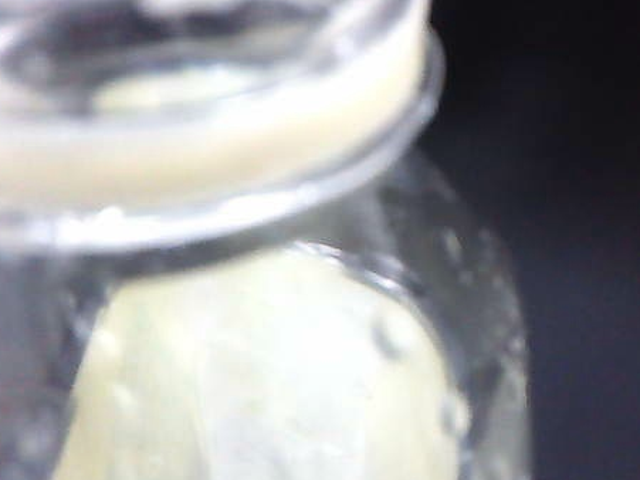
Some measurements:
Point 630,125 appears at a camera distance of 15 centimeters.
Point 510,175 sits 16 centimeters from the camera.
The camera sees point 602,0 at a depth of 13 centimeters.
Of point 561,402 and point 627,16, the camera is closer to point 627,16.
